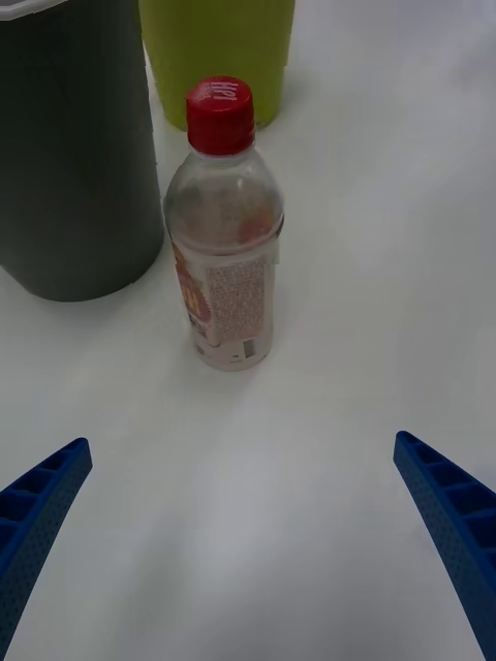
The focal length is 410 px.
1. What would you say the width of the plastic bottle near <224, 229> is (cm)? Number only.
6.5
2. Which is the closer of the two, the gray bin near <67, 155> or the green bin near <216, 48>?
gray bin
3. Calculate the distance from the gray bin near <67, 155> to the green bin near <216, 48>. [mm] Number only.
251
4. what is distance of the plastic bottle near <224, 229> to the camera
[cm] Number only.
20.8
